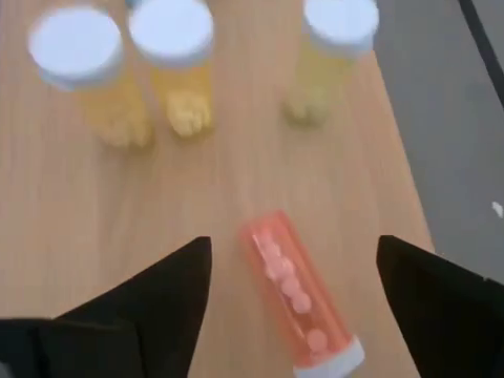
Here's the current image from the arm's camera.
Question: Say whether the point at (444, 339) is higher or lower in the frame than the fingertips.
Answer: Lower.

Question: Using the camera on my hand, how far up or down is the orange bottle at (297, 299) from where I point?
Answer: Down: 1.6 inches.

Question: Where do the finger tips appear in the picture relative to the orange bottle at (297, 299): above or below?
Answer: Above.

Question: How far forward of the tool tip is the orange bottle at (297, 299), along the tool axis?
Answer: 1.0 inches.

